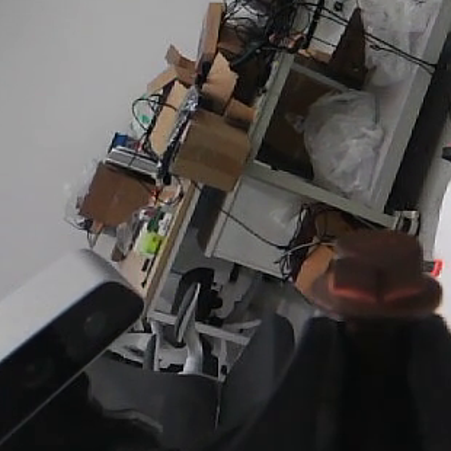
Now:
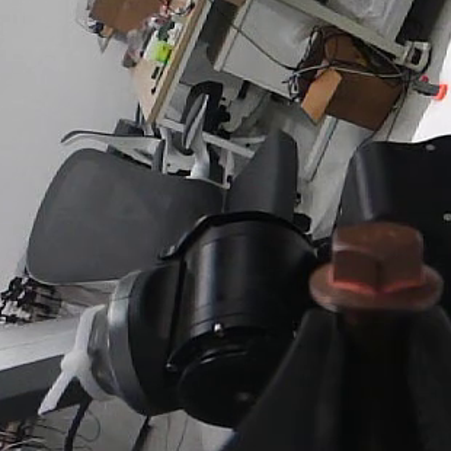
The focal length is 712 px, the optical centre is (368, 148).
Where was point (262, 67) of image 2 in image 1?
[253, 249]
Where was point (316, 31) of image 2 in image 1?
[305, 208]
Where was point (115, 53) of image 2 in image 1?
[104, 247]
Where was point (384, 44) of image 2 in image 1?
[373, 216]
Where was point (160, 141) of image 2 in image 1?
[151, 336]
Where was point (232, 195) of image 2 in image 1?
[227, 388]
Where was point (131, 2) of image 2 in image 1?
[121, 196]
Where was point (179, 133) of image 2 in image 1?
[171, 325]
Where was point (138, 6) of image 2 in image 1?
[128, 200]
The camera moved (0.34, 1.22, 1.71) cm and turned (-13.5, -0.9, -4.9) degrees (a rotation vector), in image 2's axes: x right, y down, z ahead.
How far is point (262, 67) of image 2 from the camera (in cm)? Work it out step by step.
In image 1: (253, 249)
Lens distortion: small
With the camera's turn undone = (253, 249) rotated by (13.5, 0.9, 4.9) degrees = (264, 71)
Shift in y = 71 - 67 = 4 px, too small to triangulate
Depth by eye ≈ 300.7 cm
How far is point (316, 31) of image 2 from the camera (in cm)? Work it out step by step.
In image 1: (305, 208)
Lens distortion: small
With the camera's turn undone = (305, 208) rotated by (13.5, 0.9, 4.9) degrees = (318, 34)
Shift in y = 34 - 31 = 3 px, too small to triangulate
Depth by eye ≈ 276.6 cm
